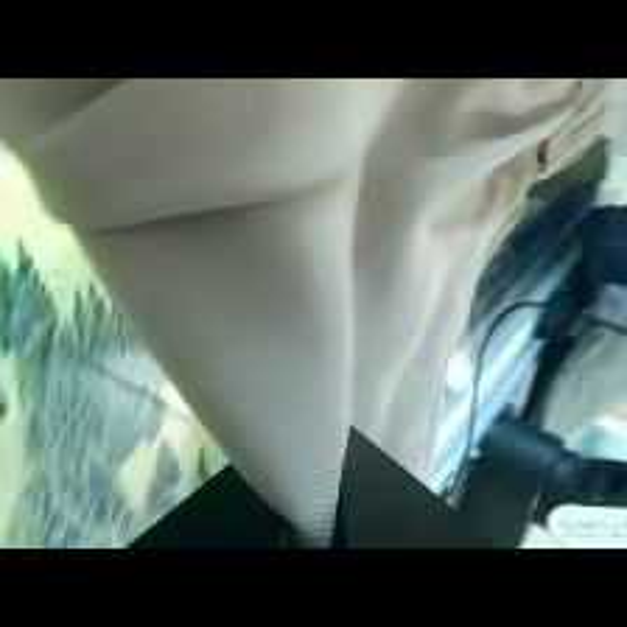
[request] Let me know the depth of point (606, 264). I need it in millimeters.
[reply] around 830 mm
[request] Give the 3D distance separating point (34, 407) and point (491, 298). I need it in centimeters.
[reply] around 50.4 cm
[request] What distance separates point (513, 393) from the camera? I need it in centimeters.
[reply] around 75.6 cm
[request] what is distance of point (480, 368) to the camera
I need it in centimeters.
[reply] around 65.8 cm
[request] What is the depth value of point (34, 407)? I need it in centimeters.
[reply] around 19.0 cm
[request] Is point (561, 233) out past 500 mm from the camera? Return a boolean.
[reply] true
